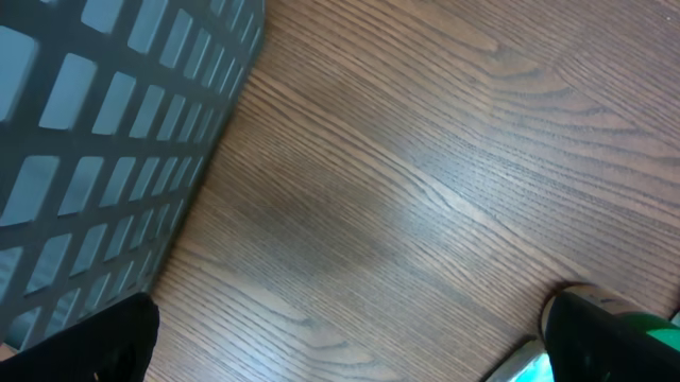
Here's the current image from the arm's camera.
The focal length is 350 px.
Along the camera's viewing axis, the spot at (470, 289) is 29 cm out.
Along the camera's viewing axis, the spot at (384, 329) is 30 cm out.
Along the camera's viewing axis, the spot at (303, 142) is 30 cm out.
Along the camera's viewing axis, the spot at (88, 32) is 11 cm out.
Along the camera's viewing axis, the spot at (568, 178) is 28 cm out.
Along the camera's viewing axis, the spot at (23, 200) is 11 cm out.
